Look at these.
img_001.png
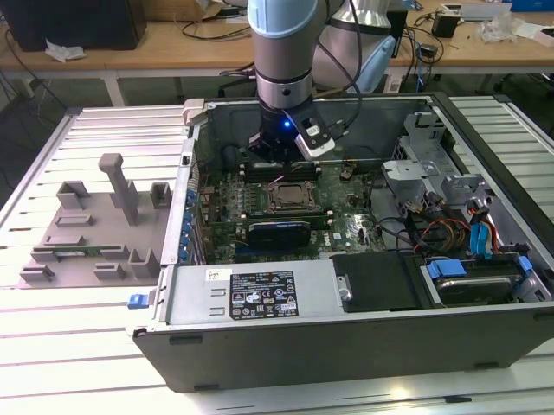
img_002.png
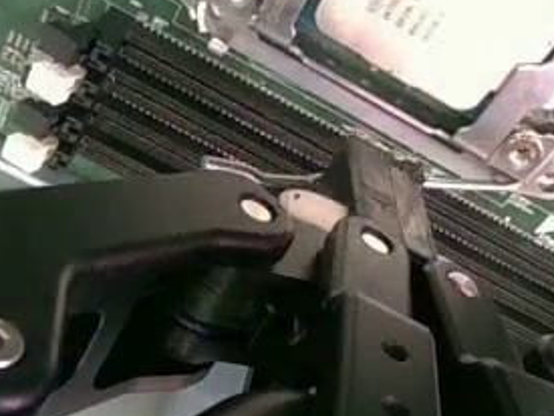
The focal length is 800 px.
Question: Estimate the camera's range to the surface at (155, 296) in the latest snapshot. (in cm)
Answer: 10.7

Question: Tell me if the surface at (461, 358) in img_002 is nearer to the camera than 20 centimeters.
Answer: Yep

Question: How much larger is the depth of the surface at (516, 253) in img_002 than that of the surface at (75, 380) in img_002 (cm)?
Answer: 9.7

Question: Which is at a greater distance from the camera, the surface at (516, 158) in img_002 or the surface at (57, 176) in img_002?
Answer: surface at (57, 176) in img_002

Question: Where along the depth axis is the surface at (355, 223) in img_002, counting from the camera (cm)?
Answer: 12.3

